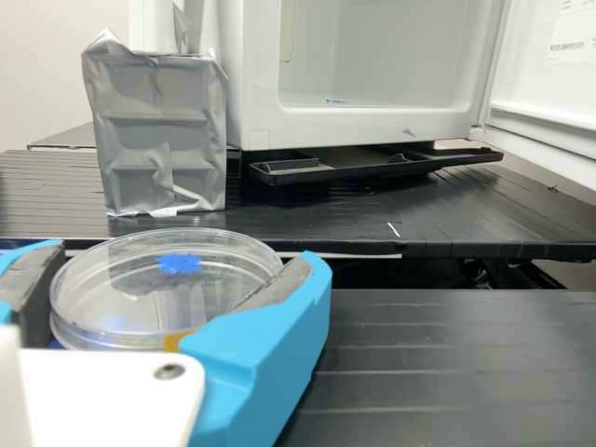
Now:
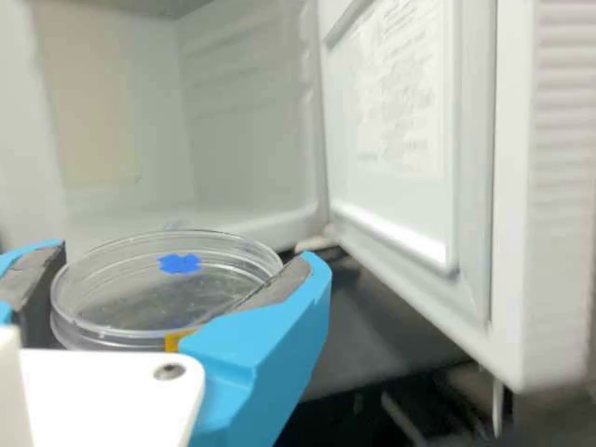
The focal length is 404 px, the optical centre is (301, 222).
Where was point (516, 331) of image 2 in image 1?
out of view
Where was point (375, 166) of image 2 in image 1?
[575, 56]
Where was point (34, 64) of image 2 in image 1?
out of view
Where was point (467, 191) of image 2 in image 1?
out of view
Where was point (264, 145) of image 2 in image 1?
[424, 37]
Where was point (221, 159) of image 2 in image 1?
[369, 50]
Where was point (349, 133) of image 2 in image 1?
[543, 24]
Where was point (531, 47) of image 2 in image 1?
out of view
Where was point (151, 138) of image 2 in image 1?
[305, 20]
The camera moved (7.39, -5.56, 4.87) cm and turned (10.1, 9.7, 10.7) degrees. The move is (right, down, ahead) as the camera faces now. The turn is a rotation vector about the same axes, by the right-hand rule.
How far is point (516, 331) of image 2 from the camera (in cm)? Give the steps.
In image 1: out of view, so can't triangulate
Depth ≈ 17.1 cm
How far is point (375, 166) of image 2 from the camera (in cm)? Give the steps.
In image 1: (575, 56)
Lens distortion: small
With the camera's turn undone = (575, 56) rotated by (-10.1, -9.7, -10.7) degrees = (449, 109)
Disparity in x = 449 - 375 = 74 px
Pixels from centre = 449 - 301 = 148 px
Depth = (focal length × move right - pixels from centre × move ahead) / disparity = (404 × 7.39 - 148 × 4.87) / 74 = (2985.56 - 720.76) / 74 = 2264.8 / 74 = 30.6 cm
